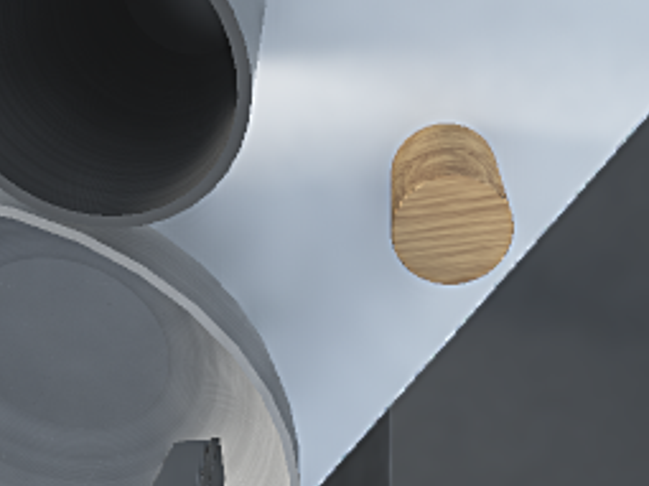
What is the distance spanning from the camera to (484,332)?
3.433ft

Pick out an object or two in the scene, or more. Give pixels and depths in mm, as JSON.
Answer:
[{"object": "cylinder", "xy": [449, 204], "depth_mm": 239}, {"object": "cup", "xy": [95, 49], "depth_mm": 237}]

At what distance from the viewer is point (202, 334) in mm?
310

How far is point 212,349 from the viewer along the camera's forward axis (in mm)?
310

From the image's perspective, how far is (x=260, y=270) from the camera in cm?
30.7

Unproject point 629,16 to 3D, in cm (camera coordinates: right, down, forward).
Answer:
(9.5, -7.0, 25.6)

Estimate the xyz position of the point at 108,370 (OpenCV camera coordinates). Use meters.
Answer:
(-0.086, 0.051, 0.327)

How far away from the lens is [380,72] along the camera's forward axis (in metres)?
0.270

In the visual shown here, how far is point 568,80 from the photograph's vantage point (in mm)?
266

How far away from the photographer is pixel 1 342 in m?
0.325

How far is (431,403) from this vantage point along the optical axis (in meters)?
1.104
